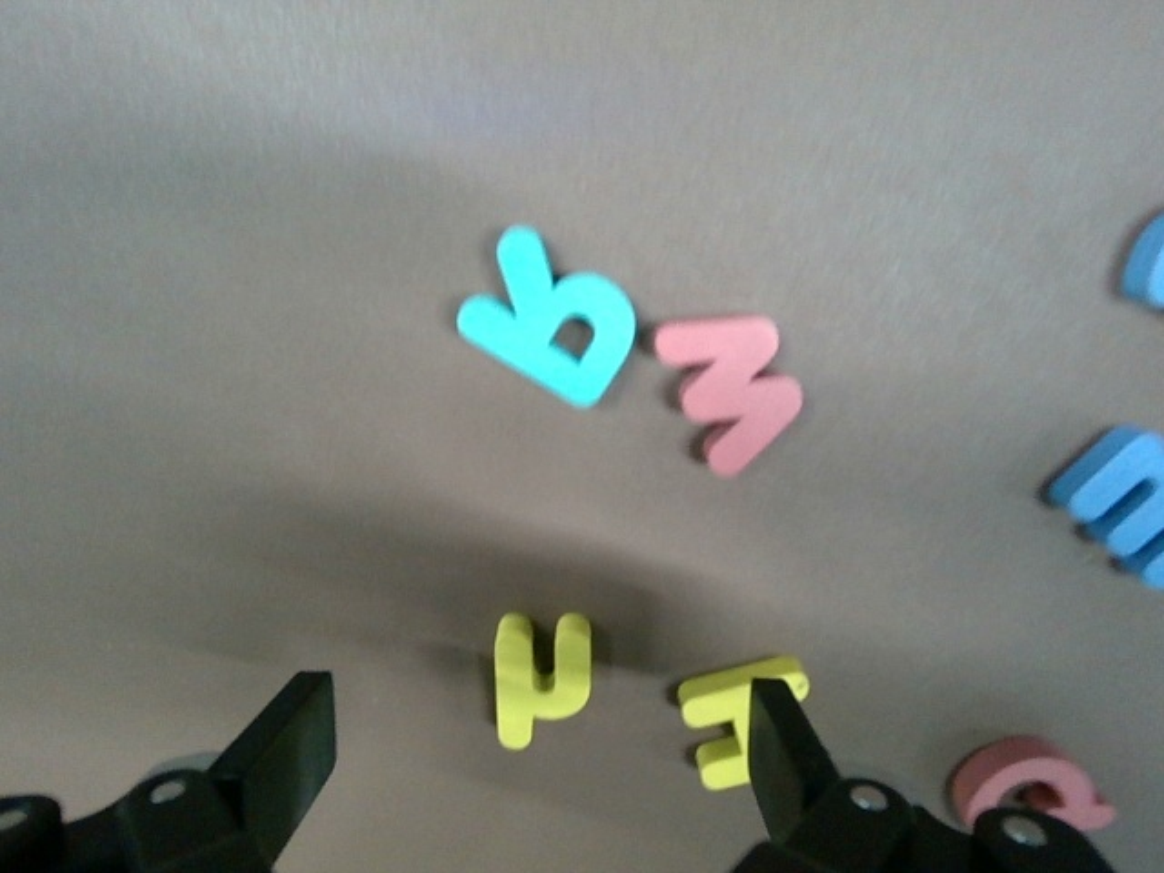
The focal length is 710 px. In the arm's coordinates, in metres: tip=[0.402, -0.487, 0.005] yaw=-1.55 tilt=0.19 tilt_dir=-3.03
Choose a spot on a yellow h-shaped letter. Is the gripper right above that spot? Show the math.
Yellow h-shaped letter: at (515, 682)
Spot straight below the gripper: (544, 691)
Error right in the picture ≈ -0.007 m
Error up in the picture ≈ 0.002 m
Picture right, in the arm's axes = (cos(yaw), sin(yaw)) = (cos(-1.55), sin(-1.55)) = (0.021, -1.000)
Picture up, in the arm's axes = (-sin(yaw), cos(yaw)) = (1.000, 0.021)
Move = error right × picture right + error up × picture up = -0.007 × (0.021, -1.000) + 0.002 × (1.000, 0.021) = (0.002, 0.007) m
Goal = tip + move = (0.402, -0.487) + (0.002, 0.007) = (0.404, -0.480) m
Distance to move = √(0.002² + 0.007²) = 0.007 m
Lined up (within 0.02 m)? 0.007 < 0.02, so yes
